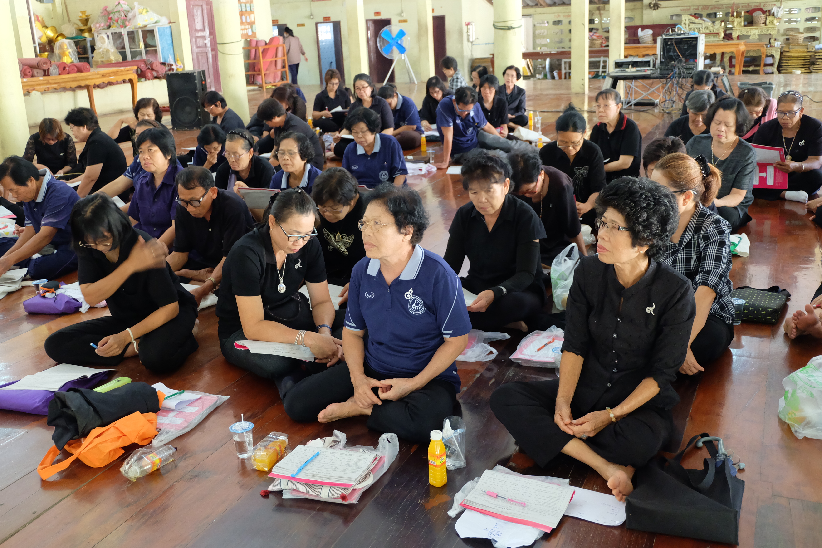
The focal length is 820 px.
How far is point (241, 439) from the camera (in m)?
2.663
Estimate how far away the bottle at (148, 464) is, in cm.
248.4
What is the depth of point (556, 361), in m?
3.135
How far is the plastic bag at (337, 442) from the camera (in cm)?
271.5
